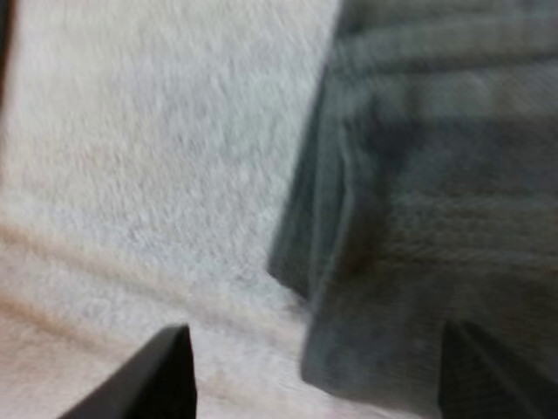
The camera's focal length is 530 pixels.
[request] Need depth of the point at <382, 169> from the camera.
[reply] 20.4 centimeters
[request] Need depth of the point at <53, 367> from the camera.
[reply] 30.2 centimeters
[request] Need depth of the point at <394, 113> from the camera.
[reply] 20.2 centimeters
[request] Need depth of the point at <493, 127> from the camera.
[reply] 18.6 centimeters
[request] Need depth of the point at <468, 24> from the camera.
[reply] 19.0 centimeters
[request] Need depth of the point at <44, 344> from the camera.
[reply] 30.7 centimeters
